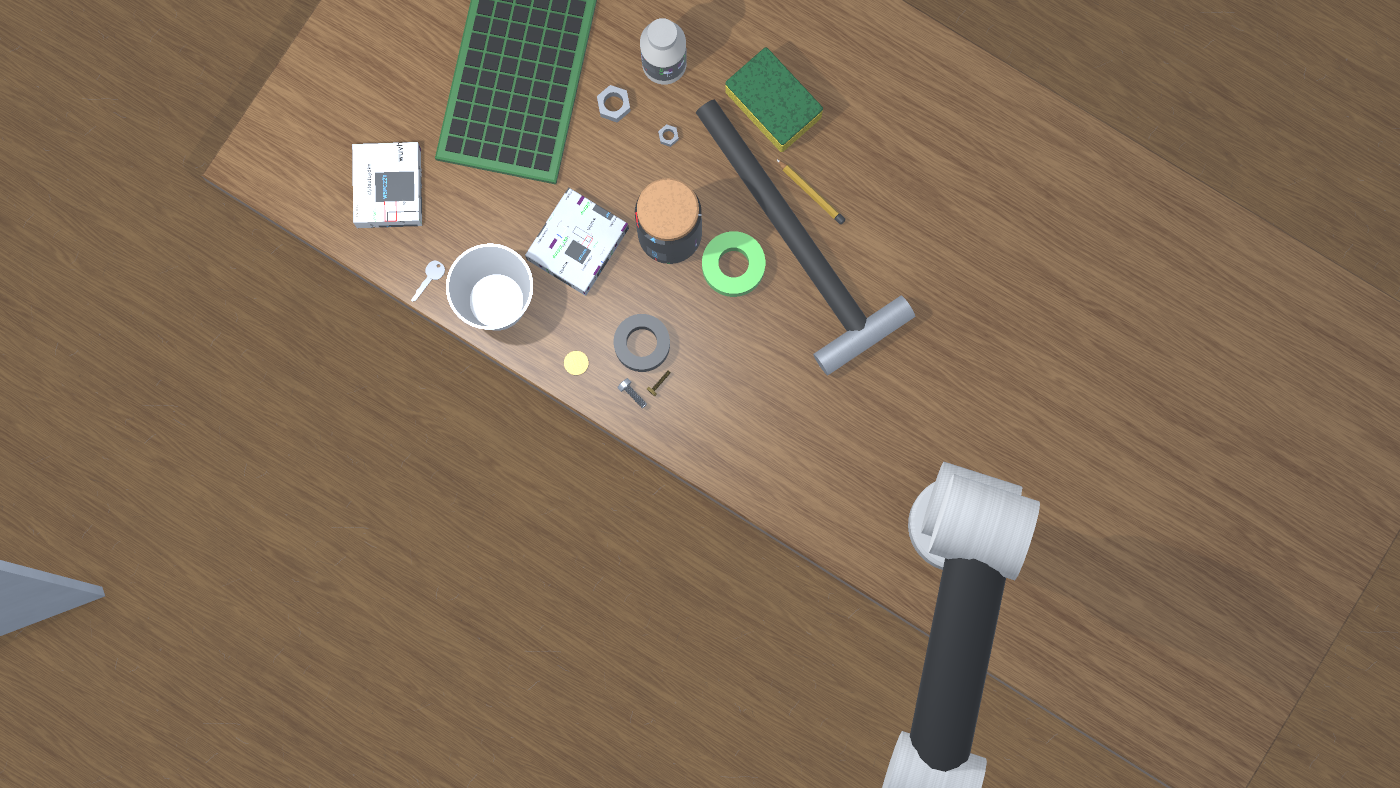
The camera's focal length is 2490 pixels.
The coin at [576, 363] is farther from the camera than the point at [954, 605] by 0.42 metres.
The point at [292, 245] is farther from the camera than the key at [431, 275] by 0.91 metres.
The camera depth at the bolt at [631, 392] is 2.57 metres.
The estimated depth of the sponge at [773, 99] from the camera is 2.59 metres.
The point at [974, 645] has a depth from the camera of 2.17 metres.
Comparing how far the point at [933, 672] and the point at [838, 317] are from the camera, the farther is the point at [838, 317].
The point at [547, 156] appears at a camera distance of 2.60 metres.
As the crow flies, the sponge at [773, 99] to the point at [547, 156] is 0.24 metres.
